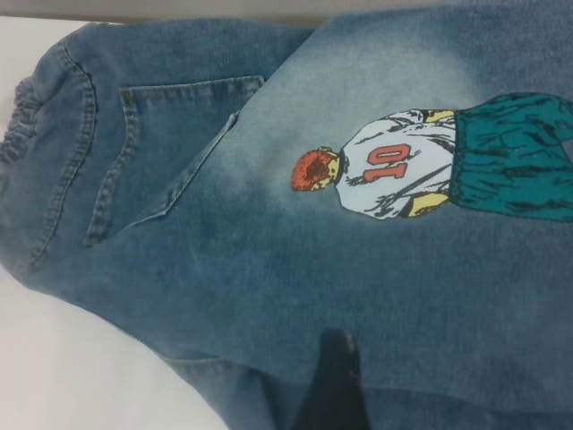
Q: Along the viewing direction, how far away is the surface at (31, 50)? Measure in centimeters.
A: Around 54cm.
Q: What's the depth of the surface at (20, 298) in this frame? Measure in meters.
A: Around 0.40m.
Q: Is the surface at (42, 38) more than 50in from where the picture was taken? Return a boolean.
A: False
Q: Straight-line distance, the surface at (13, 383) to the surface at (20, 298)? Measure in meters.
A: Around 0.06m.
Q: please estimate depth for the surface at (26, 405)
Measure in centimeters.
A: Around 36cm.
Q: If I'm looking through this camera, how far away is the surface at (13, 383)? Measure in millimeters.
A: Around 374mm.
